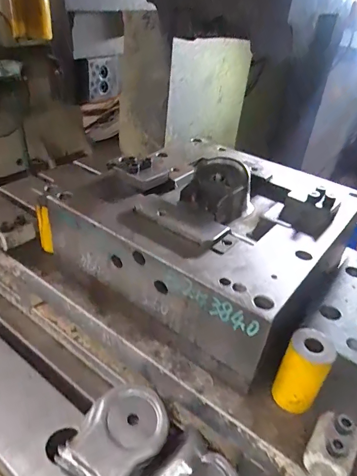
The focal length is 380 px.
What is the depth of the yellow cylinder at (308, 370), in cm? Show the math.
Edges: (320, 332), (283, 409)
Real span: about 10.4 cm
Span in the image = sqrt((320 - 283)^2 + (409 - 332)^2) = 85 px
Distance = focal length * real span / span in the image = 380 * 10.4 / 85 = 46.5 cm
